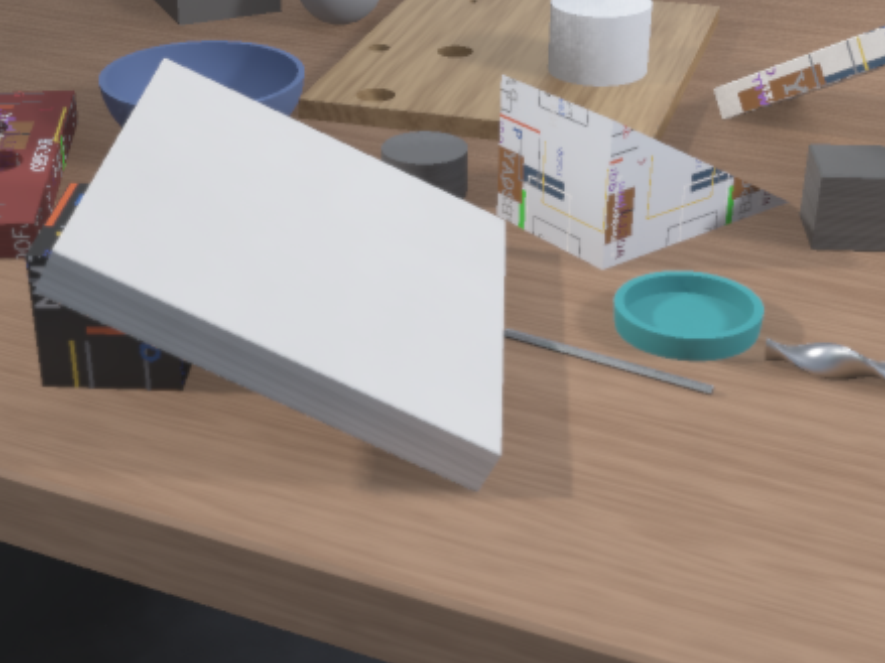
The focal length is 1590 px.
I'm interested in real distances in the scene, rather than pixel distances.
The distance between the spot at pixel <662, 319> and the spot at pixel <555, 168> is 3 inches.
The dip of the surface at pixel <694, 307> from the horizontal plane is 0 degrees.
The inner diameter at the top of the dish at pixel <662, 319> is 2 inches.
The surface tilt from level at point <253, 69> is 68 degrees.
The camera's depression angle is 29 degrees.
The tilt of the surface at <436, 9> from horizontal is 0 degrees.
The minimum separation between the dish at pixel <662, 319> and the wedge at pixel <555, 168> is 1 inch.
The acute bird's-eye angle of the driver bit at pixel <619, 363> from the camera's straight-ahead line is 60 degrees.
